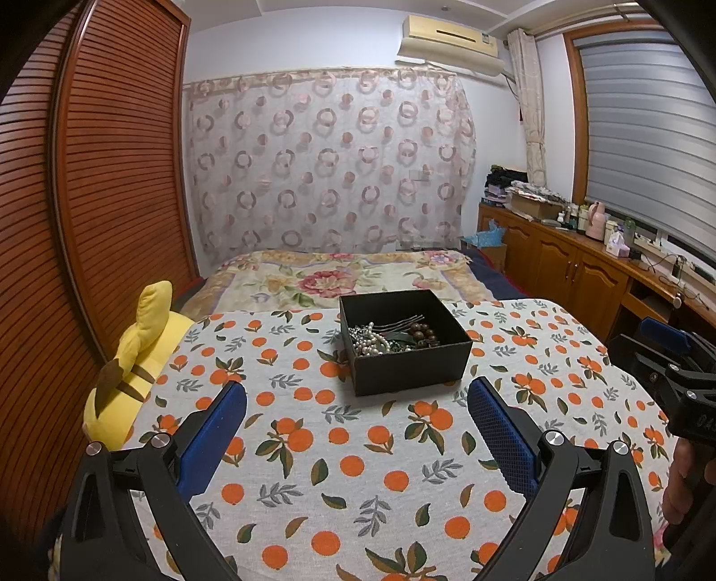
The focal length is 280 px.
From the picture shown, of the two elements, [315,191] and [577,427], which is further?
[315,191]

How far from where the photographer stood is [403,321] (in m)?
0.37

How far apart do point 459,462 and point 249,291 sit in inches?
40.90

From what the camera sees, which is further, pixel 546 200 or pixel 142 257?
pixel 546 200

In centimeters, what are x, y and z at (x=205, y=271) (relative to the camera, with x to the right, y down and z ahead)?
(-132.4, -28.5, 213.1)

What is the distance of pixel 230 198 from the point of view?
1.89m

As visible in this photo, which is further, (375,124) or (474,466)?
(375,124)

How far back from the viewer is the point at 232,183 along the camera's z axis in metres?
1.83

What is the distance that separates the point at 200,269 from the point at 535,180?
2913 mm

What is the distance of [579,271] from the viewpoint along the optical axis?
1.17m

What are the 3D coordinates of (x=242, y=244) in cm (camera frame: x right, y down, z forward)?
(-93.8, -49.4, 207.8)

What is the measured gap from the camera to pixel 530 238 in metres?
1.58

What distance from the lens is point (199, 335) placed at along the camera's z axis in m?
0.37

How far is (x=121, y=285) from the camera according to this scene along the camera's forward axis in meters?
0.63

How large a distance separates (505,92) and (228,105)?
7.690ft

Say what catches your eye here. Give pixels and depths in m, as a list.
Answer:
- jewelry [389,337]: 0.354 m
- orange-print cloth [358,469]: 0.208 m
- black box [405,371]: 0.275 m

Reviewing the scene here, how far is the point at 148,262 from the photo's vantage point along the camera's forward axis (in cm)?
79.7

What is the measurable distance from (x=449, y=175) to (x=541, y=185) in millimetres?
783
